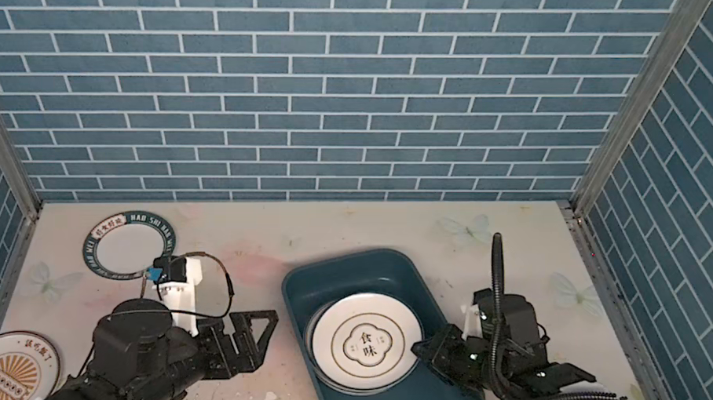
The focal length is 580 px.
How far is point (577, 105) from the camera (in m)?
1.098
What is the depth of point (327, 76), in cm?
105.2
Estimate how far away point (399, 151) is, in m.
1.183
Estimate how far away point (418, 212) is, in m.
1.254
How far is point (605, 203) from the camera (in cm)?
120.7
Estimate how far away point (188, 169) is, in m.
1.230
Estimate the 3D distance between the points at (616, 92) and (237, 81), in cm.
70.7
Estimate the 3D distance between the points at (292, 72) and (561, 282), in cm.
65.4
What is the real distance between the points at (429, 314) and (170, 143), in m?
0.615
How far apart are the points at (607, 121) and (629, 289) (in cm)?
33.2
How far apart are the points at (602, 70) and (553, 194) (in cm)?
30.9
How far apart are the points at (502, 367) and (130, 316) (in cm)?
43.5
